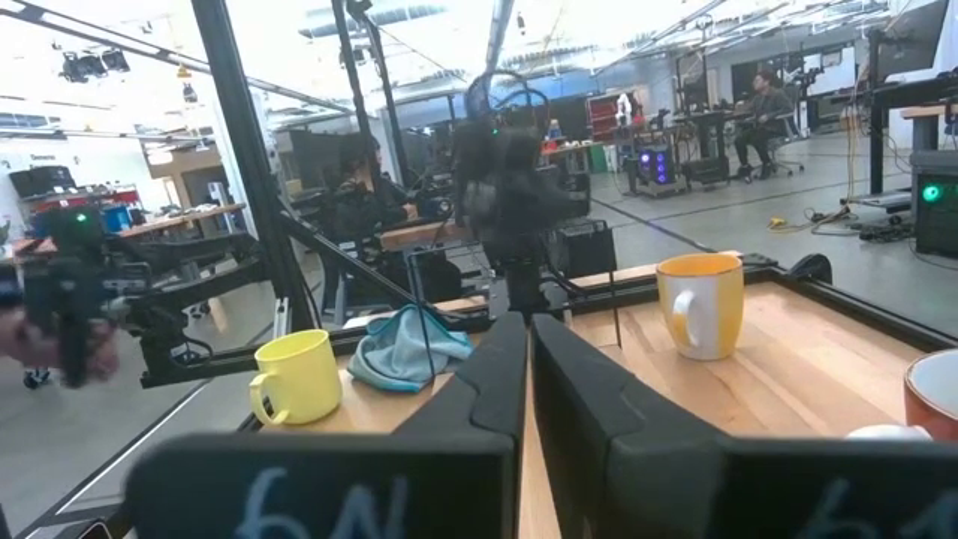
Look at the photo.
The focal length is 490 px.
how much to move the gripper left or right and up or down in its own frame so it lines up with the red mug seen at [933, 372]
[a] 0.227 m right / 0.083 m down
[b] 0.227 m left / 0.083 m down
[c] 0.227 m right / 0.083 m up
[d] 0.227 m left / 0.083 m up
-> [a]
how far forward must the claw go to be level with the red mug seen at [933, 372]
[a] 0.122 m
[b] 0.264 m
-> [a]
